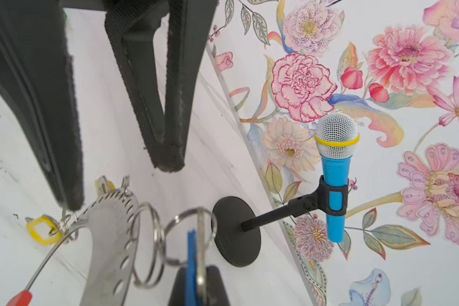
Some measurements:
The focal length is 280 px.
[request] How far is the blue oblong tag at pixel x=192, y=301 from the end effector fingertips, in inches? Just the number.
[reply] 0.8
